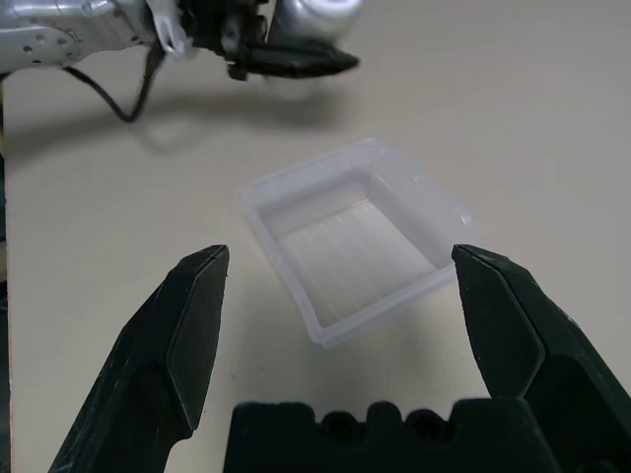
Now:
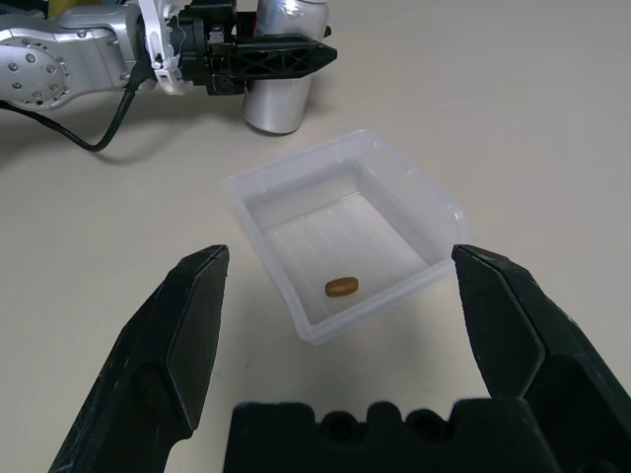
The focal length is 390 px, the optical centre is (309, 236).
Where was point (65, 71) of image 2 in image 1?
moved
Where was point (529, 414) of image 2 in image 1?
on the gripper
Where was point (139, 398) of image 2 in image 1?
on the gripper
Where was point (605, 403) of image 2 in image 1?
on the gripper
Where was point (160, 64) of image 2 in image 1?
moved
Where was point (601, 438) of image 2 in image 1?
on the gripper
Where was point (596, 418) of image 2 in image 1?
on the gripper
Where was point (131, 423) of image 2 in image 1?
on the gripper
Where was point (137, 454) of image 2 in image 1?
on the gripper
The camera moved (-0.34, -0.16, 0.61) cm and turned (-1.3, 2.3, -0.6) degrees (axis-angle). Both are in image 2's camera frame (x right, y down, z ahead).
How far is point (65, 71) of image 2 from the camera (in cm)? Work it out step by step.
Match in image 1: it moved, so can't triangulate
Depth ~ 25.2 cm
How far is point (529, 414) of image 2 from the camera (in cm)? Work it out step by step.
Match in image 1: it moves with the camera, so can't triangulate
Depth ~ 5.9 cm
